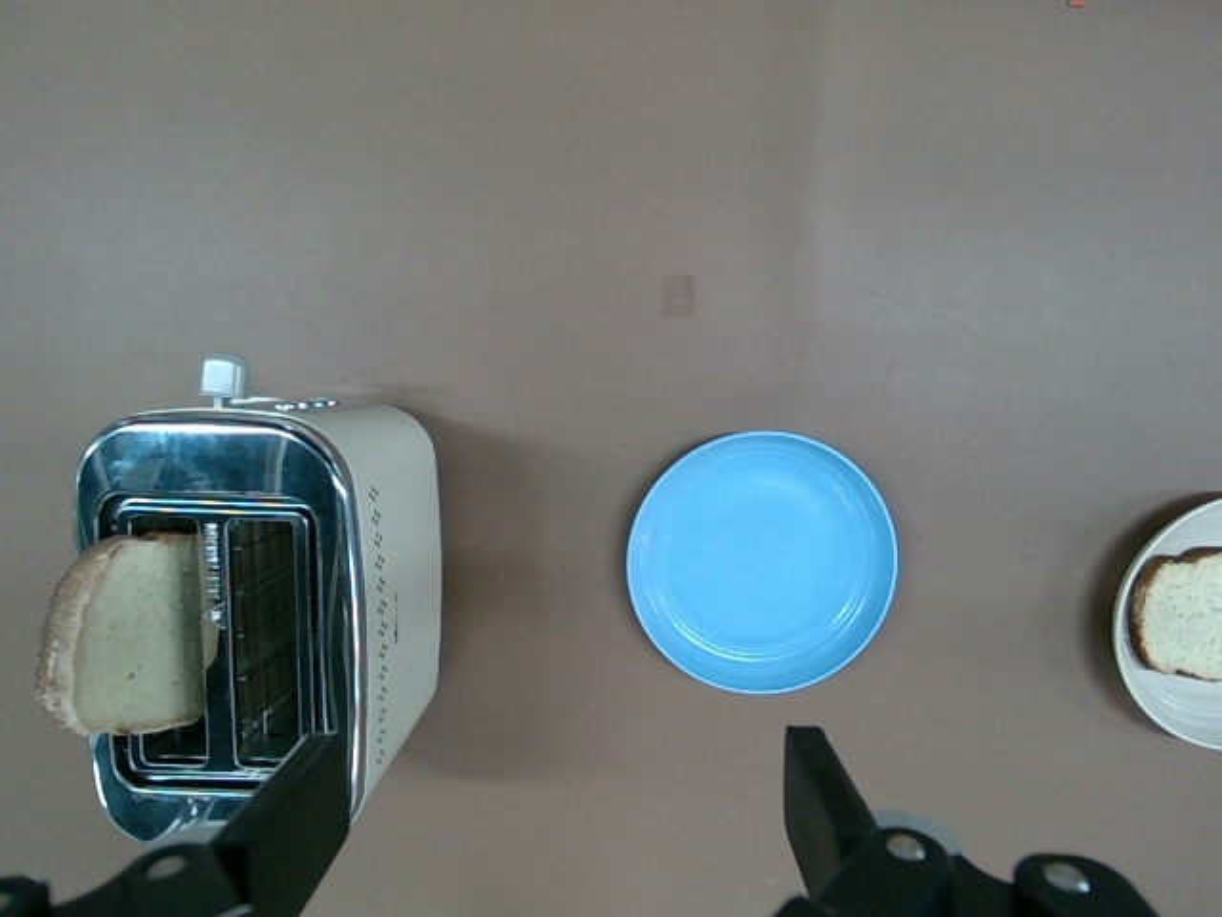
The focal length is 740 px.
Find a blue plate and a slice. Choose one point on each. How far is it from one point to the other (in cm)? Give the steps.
Blue plate: pixel (760, 543), depth ≈ 56.0 cm
Slice: pixel (1177, 591), depth ≈ 54.4 cm
Difference in the image plane ≈ 30.9 cm
Depth difference = 56.0 − 54.4 = 1.6 cm
Distance = √(difference in the image plane² + depth difference²) = √(30.9² + 1.6²) = 30.9 cm
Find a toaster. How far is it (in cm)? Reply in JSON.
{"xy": [308, 497], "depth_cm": 38.1}
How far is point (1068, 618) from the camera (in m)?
0.57
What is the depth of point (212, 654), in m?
0.40
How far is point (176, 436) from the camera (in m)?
0.38
